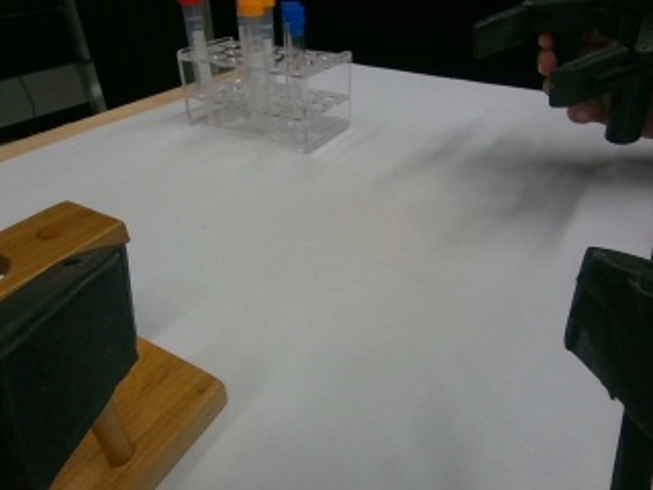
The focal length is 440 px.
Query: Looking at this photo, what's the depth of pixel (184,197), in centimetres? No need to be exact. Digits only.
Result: 35
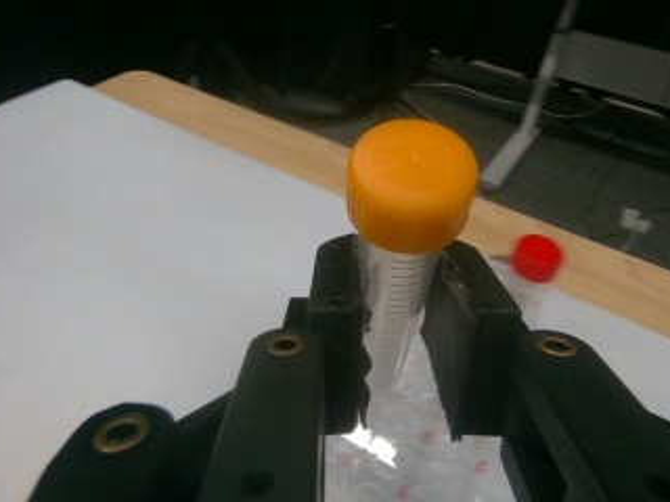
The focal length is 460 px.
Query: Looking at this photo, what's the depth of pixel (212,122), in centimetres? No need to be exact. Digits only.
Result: 53
